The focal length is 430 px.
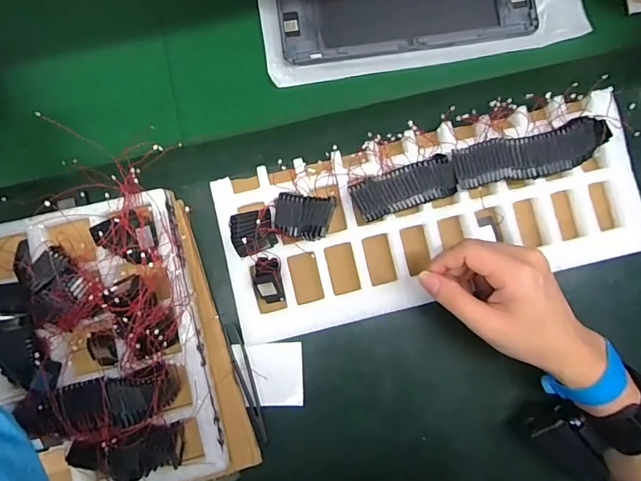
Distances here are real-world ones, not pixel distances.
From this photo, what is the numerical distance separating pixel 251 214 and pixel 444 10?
0.944ft

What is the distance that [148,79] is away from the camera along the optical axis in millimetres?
437

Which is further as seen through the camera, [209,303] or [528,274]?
[209,303]

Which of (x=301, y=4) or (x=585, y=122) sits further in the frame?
(x=301, y=4)

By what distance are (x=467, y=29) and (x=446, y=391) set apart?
1.160ft

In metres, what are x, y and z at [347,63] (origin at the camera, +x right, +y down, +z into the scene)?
(0.026, -0.176, 0.433)

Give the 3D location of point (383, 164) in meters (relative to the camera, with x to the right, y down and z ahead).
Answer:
(0.055, -0.068, 0.391)

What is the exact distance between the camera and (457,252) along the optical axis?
0.34 meters

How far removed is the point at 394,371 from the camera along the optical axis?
0.41 metres

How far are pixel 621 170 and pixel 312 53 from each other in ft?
1.00

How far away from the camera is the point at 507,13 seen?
1.454ft

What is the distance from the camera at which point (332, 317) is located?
15.16 inches

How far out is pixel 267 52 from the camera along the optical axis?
43.1cm

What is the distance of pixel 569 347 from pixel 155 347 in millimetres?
329

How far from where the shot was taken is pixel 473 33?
0.43 metres

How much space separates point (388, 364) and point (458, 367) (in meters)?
0.06

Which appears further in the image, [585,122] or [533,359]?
[585,122]

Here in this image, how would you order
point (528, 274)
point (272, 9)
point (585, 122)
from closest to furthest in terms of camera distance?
point (528, 274) < point (585, 122) < point (272, 9)

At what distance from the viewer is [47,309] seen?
35.3 cm

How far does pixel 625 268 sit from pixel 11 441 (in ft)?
1.62

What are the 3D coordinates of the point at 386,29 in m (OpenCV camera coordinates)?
(0.066, -0.213, 0.442)

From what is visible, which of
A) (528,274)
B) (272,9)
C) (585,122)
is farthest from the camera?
(272,9)

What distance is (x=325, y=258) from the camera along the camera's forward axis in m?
0.40
